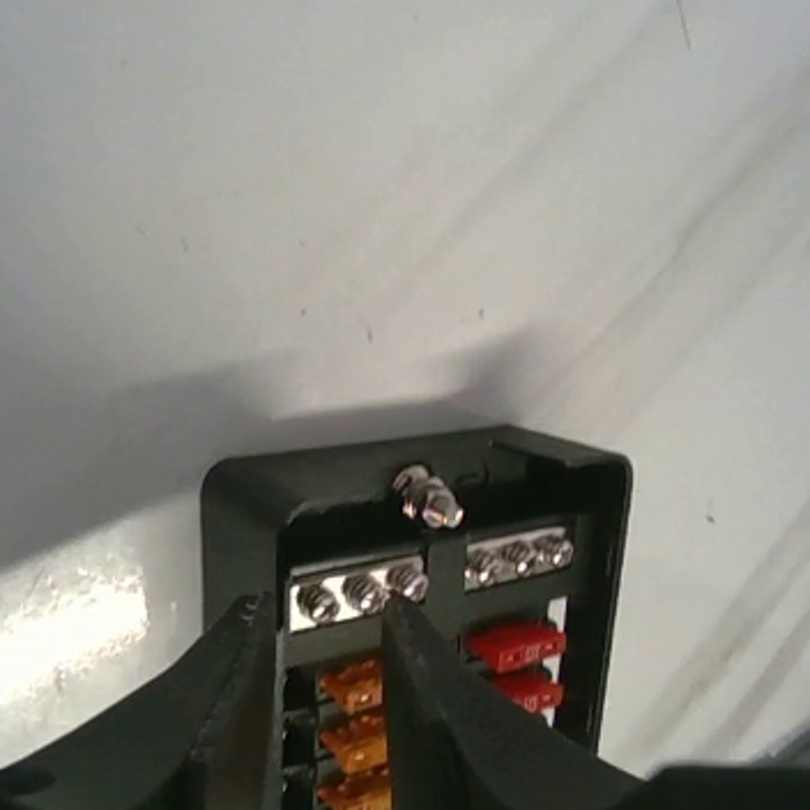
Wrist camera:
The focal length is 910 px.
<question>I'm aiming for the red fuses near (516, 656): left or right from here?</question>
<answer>Right, that's it.</answer>
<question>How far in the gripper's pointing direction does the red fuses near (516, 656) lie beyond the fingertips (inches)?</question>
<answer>0.4 in forward.</answer>
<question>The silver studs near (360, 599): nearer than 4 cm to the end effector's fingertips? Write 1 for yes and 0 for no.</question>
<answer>1</answer>
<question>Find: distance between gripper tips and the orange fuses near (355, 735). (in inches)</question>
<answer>Something like 1.4 in.</answer>
